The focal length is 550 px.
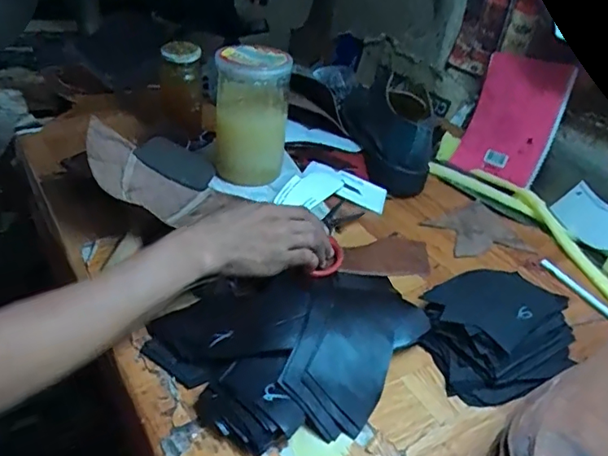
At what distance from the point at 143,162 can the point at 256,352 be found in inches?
13.02

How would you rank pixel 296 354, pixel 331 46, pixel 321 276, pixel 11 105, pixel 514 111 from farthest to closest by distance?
pixel 331 46, pixel 11 105, pixel 514 111, pixel 321 276, pixel 296 354

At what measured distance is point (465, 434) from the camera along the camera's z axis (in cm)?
46.8

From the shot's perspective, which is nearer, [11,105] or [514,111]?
[514,111]

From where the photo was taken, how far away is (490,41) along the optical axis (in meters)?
0.93

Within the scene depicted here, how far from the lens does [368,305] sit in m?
0.56

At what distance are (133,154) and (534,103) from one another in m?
0.63

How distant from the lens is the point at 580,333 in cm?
59.4

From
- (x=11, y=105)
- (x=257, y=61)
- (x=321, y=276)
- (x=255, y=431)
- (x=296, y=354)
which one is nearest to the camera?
(x=255, y=431)

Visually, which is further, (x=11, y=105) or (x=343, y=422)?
(x=11, y=105)

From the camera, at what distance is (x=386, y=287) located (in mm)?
610

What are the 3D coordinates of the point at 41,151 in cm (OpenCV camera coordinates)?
(-44.1, -12.8, 92.0)

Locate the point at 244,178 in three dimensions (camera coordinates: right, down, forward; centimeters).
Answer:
(-8.3, -6.9, 76.6)

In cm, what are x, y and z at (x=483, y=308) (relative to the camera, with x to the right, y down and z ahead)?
(18.0, 8.0, 54.8)

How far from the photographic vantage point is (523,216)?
0.79m

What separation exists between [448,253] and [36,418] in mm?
604

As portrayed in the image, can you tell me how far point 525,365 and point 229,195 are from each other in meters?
0.40

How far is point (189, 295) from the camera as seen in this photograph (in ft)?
1.80

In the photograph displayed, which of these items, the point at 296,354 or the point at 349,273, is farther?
the point at 349,273

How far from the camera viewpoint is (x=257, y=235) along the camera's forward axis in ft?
1.79

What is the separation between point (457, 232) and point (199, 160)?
0.36 metres

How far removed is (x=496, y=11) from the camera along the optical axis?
0.92m

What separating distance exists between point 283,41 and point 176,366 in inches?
47.65
